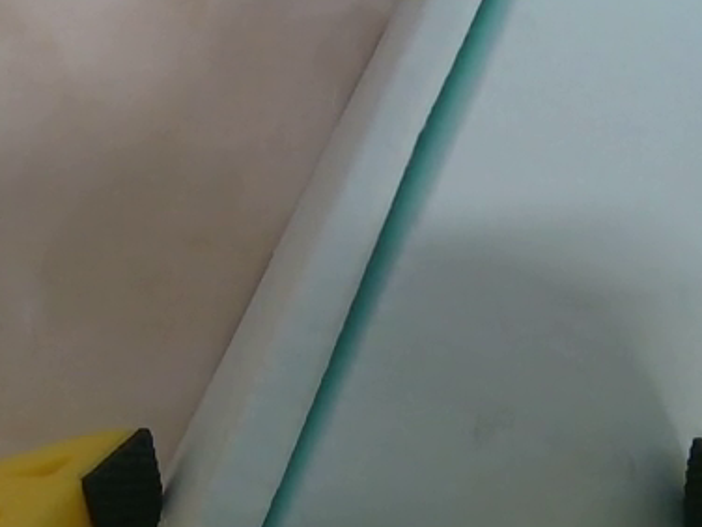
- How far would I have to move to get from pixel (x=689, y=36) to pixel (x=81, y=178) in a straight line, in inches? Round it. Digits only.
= 4
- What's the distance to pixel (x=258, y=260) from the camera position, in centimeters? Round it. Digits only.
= 12
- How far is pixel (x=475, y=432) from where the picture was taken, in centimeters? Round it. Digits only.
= 8
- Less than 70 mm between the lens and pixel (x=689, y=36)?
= No.
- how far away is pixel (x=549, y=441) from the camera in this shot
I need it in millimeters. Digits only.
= 88
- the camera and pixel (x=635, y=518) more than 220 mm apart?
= No.
